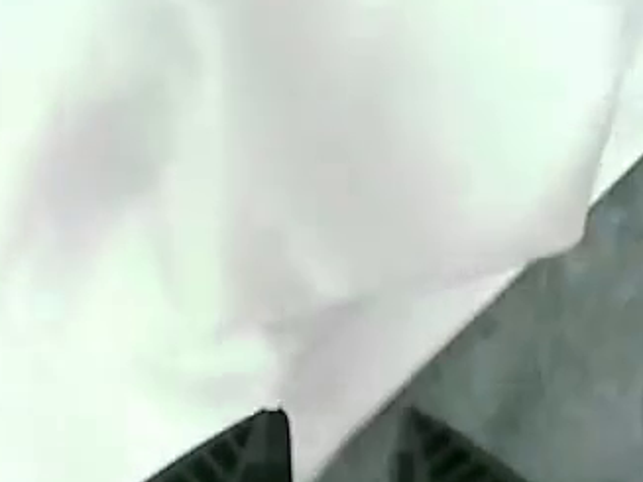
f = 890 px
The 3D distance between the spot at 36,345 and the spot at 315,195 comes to 7.1cm.
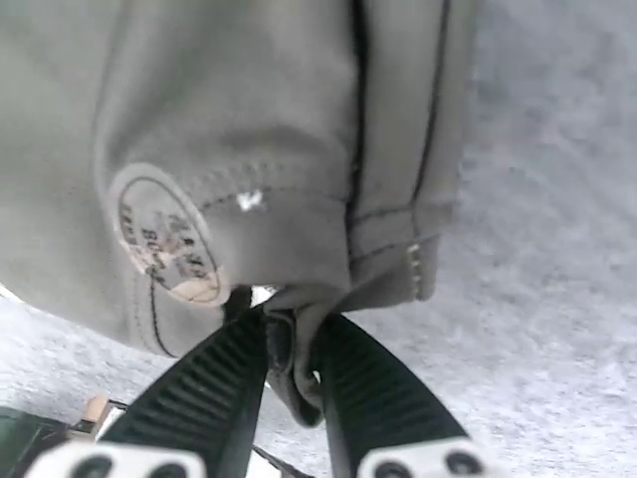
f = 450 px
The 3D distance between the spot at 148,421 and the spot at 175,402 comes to 0.7cm.
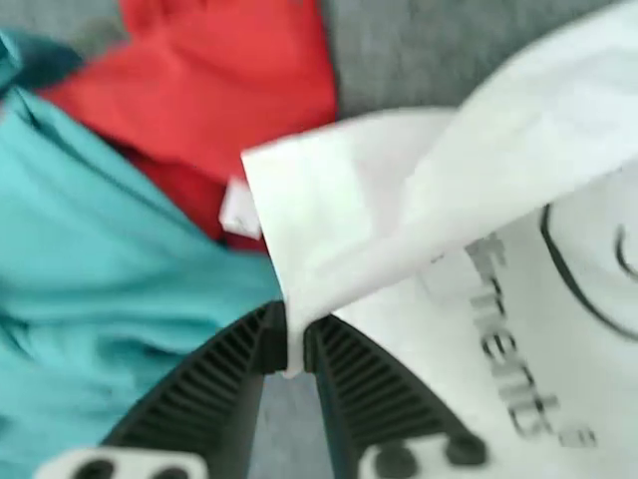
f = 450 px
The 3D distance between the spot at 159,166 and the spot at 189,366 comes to 8.2cm.
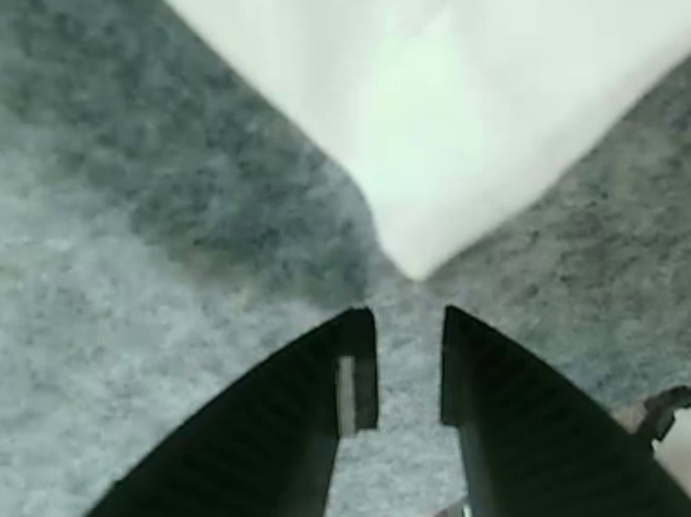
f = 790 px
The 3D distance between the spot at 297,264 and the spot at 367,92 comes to 3.2cm.
